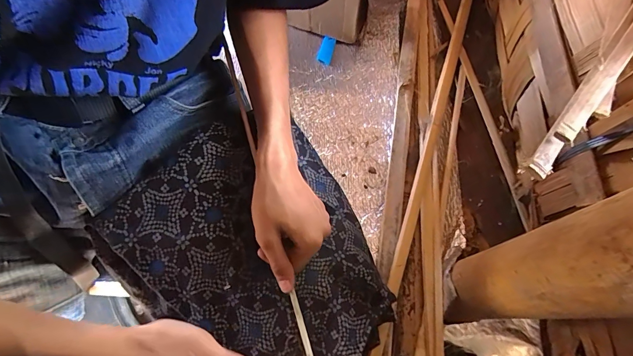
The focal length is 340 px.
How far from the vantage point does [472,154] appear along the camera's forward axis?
0.578 m

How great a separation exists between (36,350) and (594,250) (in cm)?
39.9

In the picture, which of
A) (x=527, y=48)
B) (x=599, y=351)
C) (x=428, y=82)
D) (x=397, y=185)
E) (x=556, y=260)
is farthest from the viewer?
(x=428, y=82)

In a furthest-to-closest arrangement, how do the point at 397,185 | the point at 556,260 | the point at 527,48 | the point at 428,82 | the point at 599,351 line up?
the point at 428,82, the point at 397,185, the point at 527,48, the point at 599,351, the point at 556,260

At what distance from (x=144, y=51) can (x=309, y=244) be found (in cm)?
22.9

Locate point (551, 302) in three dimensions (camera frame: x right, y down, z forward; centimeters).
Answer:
(19.2, 10.2, 27.5)

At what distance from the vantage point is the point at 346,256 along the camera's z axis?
0.390m

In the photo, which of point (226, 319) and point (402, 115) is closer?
point (226, 319)

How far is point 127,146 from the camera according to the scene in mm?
346

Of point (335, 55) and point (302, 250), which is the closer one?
point (302, 250)

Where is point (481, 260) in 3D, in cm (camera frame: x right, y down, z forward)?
(18.6, 9.3, 37.8)

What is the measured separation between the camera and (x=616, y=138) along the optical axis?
1.006 feet

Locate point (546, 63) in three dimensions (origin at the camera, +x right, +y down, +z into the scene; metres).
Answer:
(0.257, -0.128, 0.376)

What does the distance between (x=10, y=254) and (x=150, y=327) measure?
0.208 m

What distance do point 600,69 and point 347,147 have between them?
348 mm

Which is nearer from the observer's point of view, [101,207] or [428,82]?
[101,207]

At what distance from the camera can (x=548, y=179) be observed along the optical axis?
375 mm

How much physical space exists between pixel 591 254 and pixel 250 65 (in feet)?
1.140

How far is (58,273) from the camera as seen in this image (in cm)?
41.5

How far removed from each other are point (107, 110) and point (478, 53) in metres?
0.651

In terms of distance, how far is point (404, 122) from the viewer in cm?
55.3

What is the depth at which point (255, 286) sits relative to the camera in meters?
0.363

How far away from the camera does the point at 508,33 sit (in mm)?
481
